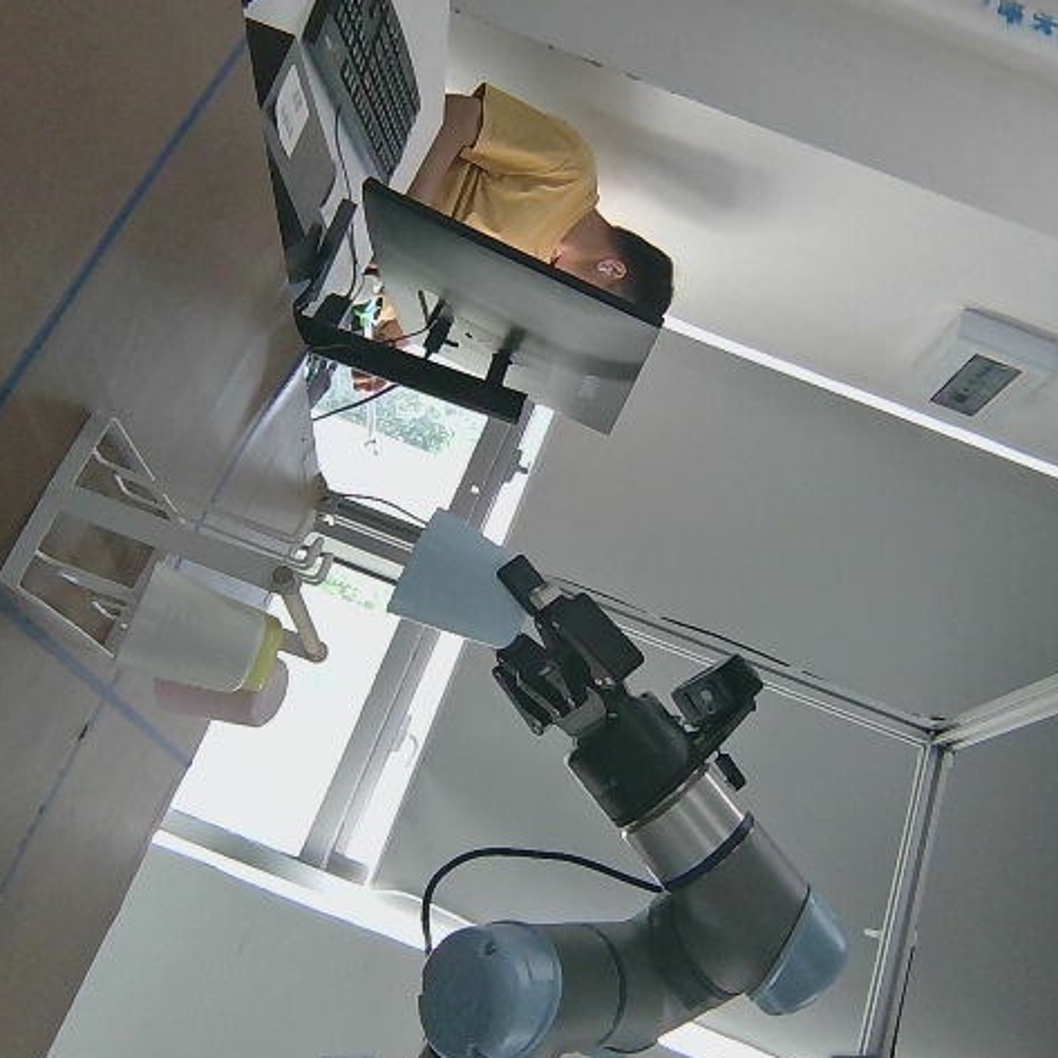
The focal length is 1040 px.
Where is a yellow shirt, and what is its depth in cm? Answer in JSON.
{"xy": [520, 186], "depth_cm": 218.0}
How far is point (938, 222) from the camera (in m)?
2.266
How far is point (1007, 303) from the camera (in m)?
2.430
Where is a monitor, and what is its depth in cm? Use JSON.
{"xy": [575, 341], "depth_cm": 111.2}
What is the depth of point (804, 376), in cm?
300.2
